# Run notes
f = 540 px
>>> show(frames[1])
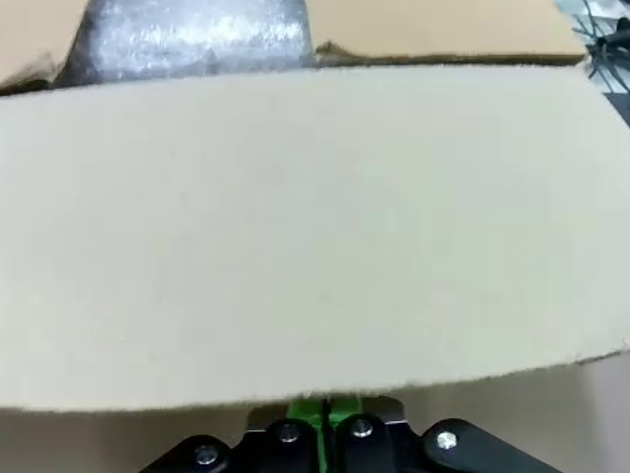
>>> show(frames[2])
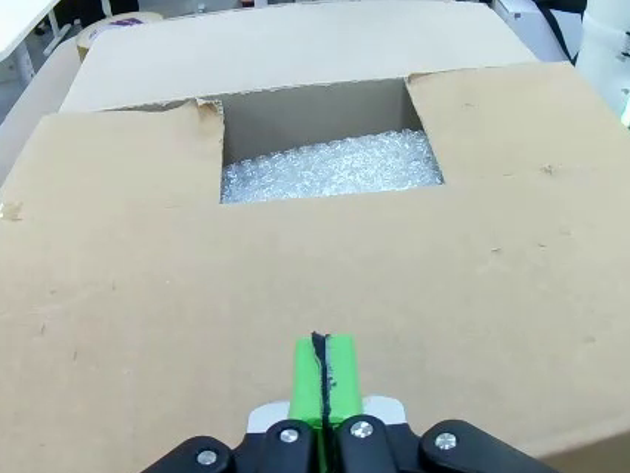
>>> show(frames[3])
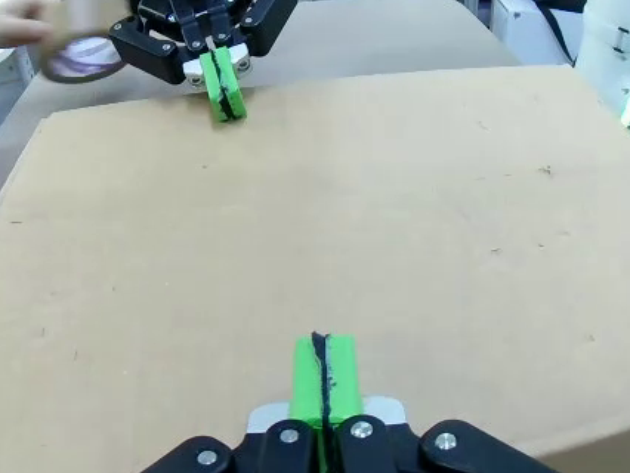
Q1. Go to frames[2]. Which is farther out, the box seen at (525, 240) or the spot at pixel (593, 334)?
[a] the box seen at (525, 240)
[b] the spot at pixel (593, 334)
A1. [a] the box seen at (525, 240)

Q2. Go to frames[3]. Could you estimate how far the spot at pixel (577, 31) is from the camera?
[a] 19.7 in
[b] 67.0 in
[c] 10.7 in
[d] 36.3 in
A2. [b] 67.0 in

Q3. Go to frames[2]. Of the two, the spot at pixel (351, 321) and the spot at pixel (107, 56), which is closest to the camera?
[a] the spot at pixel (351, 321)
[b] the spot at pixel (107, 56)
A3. [a] the spot at pixel (351, 321)

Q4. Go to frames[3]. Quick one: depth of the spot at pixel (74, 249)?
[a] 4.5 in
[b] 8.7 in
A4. [b] 8.7 in

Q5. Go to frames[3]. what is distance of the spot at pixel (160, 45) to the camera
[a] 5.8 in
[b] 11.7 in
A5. [b] 11.7 in

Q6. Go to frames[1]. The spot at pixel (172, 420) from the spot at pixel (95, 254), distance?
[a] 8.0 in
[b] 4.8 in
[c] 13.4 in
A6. [b] 4.8 in

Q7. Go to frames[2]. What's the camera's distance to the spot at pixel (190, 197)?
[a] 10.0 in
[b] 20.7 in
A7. [a] 10.0 in

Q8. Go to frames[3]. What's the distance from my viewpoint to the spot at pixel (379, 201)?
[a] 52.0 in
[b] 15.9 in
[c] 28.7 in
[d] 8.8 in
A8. [d] 8.8 in

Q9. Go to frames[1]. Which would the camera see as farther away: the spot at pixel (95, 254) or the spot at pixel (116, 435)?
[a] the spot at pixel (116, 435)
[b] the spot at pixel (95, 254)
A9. [a] the spot at pixel (116, 435)

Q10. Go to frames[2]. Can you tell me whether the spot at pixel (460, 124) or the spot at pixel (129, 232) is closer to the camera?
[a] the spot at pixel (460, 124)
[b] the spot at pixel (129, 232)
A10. [b] the spot at pixel (129, 232)

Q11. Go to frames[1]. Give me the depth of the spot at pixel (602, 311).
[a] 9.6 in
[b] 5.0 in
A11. [b] 5.0 in

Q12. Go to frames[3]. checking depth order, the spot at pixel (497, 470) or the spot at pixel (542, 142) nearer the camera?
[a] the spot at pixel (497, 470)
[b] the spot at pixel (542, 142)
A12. [a] the spot at pixel (497, 470)

